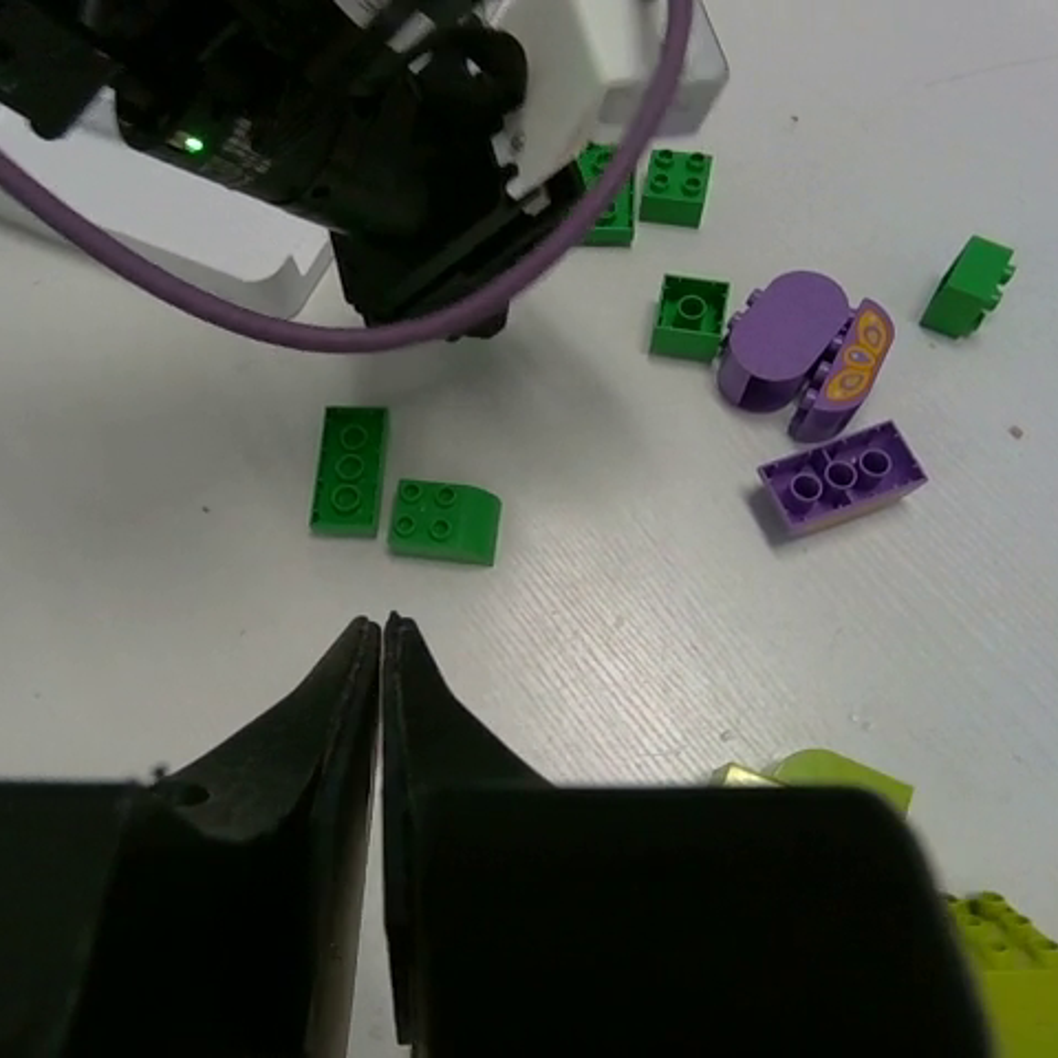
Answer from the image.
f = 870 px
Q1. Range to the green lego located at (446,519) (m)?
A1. Close to 0.389 meters.

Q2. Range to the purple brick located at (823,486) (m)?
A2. Close to 0.378 meters.

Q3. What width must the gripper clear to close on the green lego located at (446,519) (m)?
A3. The green lego located at (446,519): about 0.047 meters.

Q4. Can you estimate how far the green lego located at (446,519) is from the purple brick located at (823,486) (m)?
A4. Straight line: 0.166 meters.

